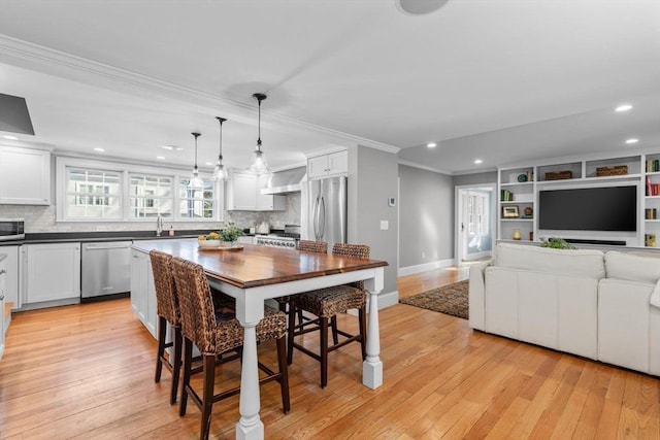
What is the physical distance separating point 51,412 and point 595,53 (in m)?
4.21

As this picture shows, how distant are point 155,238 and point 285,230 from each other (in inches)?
96.8

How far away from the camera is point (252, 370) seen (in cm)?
169

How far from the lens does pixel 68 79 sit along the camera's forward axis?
2.26m

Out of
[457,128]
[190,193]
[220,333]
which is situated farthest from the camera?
[190,193]

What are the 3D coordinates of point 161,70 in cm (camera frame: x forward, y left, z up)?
(229, 123, 109)

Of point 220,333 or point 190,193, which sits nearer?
point 220,333

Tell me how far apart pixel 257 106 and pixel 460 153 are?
406 cm

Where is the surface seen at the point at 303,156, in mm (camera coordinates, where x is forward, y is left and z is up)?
(5168, 434, 1055)

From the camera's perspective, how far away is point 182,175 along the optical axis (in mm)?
6086

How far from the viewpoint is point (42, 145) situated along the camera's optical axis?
4.47m

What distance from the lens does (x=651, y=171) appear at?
204 inches

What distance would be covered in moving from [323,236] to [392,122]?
1872mm

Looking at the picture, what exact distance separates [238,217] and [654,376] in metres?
6.48

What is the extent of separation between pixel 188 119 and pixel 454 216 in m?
6.75

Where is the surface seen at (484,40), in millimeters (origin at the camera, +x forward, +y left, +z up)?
(1892, -931, 1083)

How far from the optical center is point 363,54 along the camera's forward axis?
205cm

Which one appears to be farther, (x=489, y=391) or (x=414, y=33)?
(x=489, y=391)

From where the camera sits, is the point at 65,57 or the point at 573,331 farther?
the point at 573,331

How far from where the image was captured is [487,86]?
8.34 feet

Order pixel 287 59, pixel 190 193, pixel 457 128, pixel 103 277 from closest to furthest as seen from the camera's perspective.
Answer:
pixel 287 59 < pixel 457 128 < pixel 103 277 < pixel 190 193

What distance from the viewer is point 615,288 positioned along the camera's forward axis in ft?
8.32

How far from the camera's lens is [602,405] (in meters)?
2.09
